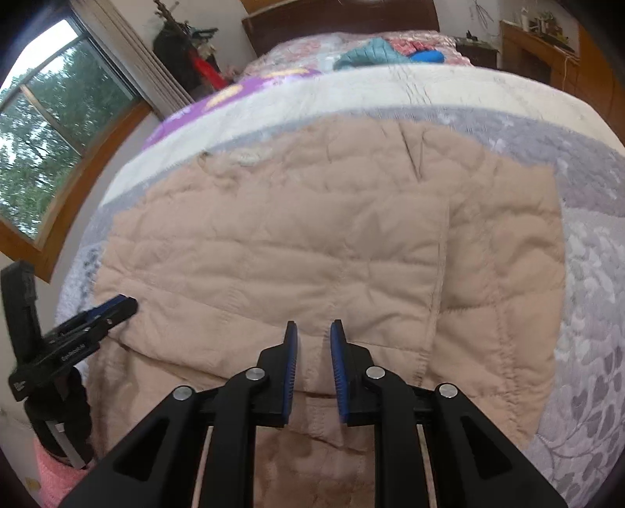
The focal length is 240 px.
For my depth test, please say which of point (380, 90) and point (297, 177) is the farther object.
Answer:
point (380, 90)
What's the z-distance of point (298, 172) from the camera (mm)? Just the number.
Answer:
221
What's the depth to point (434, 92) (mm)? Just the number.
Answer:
226
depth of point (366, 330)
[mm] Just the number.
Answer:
120
